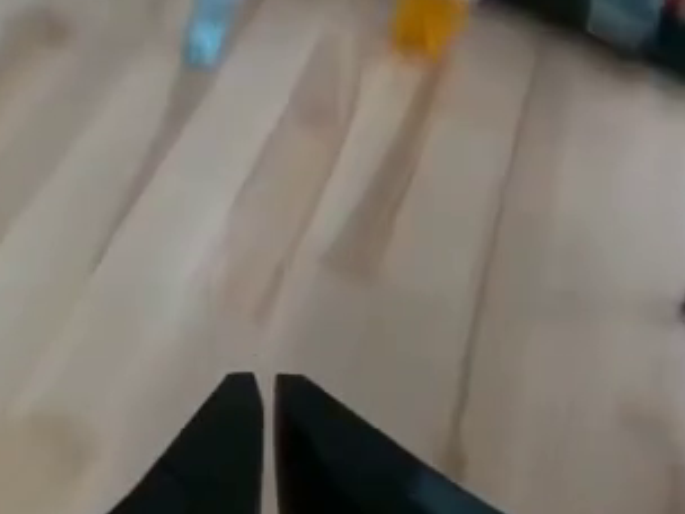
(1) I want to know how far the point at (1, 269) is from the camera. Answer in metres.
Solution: Estimated at 0.328 m.
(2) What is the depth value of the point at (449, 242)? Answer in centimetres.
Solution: Depth: 42.9 cm.
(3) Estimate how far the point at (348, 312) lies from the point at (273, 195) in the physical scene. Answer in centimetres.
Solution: My estimate is 8.0 cm.
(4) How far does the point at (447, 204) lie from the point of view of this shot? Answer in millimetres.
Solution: Estimated at 446 mm.
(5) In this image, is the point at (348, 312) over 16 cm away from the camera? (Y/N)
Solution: Y.
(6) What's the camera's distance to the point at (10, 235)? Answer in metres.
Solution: About 0.340 m from the camera.
